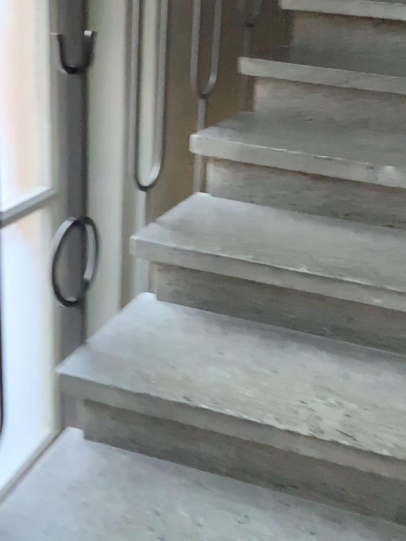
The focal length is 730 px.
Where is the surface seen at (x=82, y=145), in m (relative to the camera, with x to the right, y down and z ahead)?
(-0.37, -0.38, 2.23)

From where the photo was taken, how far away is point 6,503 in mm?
1331

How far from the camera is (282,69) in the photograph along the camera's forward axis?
6.63 feet

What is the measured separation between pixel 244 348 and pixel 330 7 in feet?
4.10

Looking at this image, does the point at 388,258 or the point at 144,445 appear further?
the point at 388,258

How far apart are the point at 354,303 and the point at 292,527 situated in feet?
1.50

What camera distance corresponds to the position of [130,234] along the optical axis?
2.34 metres

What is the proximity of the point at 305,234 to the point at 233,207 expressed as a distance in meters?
0.23

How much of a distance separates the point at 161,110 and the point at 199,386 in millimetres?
1290

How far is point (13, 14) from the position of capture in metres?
2.10

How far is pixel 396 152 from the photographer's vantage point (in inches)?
68.4

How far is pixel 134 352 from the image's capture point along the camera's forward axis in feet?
4.83

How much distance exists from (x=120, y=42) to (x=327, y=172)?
824 mm

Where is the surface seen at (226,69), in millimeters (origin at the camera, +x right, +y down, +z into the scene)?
(98, -831, 2982)

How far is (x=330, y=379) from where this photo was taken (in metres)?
1.42

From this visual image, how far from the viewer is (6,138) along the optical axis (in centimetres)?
215

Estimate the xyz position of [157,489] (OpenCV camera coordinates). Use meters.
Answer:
(-0.08, 0.40, 1.36)

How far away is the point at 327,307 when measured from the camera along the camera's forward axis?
1531 mm

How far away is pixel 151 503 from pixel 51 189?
658 millimetres
